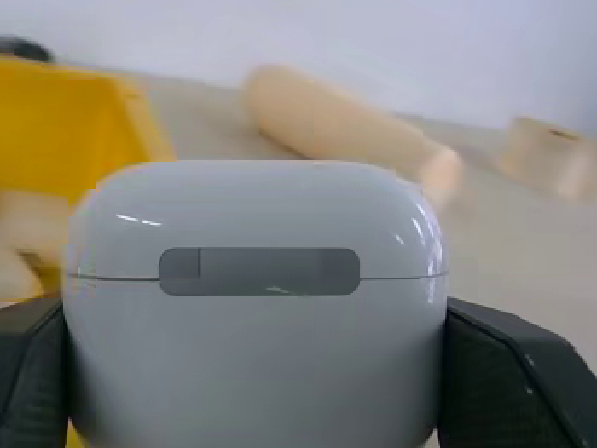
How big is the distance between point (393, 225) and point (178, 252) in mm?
28

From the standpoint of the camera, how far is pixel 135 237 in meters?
0.084

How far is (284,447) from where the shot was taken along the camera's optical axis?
3.41 inches

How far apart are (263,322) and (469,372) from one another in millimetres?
27

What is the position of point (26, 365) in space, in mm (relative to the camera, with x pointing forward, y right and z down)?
(70, -30, 16)

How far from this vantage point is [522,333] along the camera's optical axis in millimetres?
82

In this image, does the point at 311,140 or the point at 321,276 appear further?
the point at 311,140

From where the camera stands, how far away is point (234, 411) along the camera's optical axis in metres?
0.086

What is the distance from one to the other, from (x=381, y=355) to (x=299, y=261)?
16 mm

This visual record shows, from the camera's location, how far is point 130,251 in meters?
0.084

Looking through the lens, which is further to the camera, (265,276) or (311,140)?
(311,140)

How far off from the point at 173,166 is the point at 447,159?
1.600 feet

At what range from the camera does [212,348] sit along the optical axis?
8.6 centimetres

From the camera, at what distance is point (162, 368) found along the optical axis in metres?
0.085

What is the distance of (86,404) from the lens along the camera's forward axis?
84 millimetres

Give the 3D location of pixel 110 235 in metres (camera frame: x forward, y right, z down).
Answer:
(0.084, -0.024, 0.001)

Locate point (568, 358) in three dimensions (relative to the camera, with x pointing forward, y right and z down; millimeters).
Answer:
(76, 29, 15)

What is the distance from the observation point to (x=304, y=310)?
8.7 centimetres

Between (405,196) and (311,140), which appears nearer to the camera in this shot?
(405,196)

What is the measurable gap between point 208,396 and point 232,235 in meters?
0.021

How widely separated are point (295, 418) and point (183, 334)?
1.8 centimetres
